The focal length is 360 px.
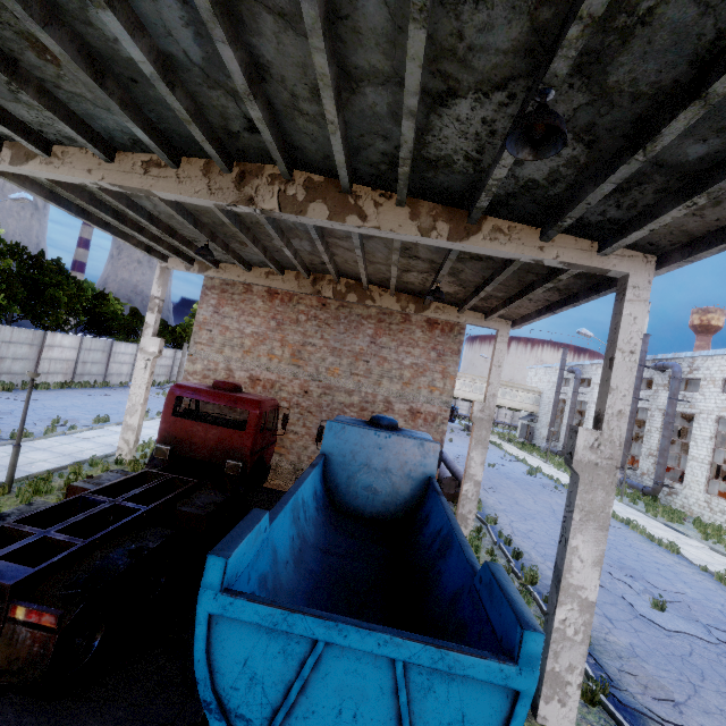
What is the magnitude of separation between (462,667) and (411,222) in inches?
238

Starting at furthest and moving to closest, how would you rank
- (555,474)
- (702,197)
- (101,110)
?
(555,474)
(101,110)
(702,197)

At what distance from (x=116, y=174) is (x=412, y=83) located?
5.97 m

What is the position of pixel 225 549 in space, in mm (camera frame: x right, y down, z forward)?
(-1212, 1641, 3191)

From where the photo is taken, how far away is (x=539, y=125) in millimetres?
3375

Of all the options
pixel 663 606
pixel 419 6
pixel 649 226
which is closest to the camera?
pixel 419 6

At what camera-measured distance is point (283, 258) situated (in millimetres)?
12375

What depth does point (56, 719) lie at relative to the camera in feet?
15.0

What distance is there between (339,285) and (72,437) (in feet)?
43.1

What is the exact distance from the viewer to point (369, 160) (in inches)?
229

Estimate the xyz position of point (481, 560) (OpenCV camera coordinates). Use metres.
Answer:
(3.74, 6.24, 11.44)

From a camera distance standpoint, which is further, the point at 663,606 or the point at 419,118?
the point at 663,606

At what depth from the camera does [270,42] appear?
4.08 meters

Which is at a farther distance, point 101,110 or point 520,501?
point 520,501

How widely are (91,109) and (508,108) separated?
20.6ft

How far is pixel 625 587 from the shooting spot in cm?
1162

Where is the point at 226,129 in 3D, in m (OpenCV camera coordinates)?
(-2.20, -3.75, 5.84)

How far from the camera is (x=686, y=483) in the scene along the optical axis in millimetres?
25125

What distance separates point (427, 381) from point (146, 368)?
10711mm

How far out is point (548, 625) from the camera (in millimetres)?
6129

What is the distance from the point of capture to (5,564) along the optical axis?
4.77m

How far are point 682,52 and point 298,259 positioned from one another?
32.7 feet
